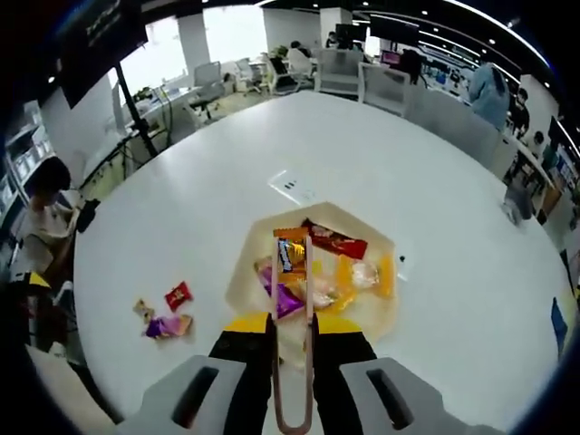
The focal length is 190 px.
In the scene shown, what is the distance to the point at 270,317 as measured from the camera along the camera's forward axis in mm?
96

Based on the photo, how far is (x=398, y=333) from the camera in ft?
0.606

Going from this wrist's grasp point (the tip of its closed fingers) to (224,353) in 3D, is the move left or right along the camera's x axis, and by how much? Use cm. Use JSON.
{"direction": "left", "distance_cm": 3.8}

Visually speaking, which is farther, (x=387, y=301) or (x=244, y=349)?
(x=387, y=301)

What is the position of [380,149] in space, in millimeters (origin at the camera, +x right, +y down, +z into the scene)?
(222, -190, 428)

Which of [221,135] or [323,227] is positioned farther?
[221,135]

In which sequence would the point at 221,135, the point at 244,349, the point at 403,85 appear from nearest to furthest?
the point at 244,349 → the point at 221,135 → the point at 403,85

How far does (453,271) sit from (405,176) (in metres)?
0.228

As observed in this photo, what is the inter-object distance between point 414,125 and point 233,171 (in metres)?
0.660

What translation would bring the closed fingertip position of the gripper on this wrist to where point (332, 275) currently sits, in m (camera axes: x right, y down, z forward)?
(0.039, 0.011, 0.110)

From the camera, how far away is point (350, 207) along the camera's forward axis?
31.2 cm

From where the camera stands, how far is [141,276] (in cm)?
24.6

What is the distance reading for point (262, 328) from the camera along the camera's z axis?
0.082m

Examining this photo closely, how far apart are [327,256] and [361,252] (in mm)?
46

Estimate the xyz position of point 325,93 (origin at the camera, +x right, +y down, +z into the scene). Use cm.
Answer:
(34.7, -138.9, 169.0)

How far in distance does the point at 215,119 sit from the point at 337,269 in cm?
296.5

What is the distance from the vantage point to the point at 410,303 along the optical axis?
0.679ft

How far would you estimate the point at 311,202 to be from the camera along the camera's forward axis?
0.323m

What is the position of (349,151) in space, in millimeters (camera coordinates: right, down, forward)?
(133, -170, 418)

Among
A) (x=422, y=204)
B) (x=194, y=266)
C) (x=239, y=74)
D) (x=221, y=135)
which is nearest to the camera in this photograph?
(x=194, y=266)

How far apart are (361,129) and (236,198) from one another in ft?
1.376

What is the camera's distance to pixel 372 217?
29.8 cm

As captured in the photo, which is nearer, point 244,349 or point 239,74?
point 244,349

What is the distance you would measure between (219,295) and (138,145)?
204.3cm

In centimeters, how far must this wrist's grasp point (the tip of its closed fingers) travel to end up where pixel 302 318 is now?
9.4

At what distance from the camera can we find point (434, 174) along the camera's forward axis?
1.204 ft

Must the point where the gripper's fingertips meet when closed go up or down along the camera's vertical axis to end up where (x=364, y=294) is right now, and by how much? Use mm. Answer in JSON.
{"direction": "down", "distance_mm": 34}
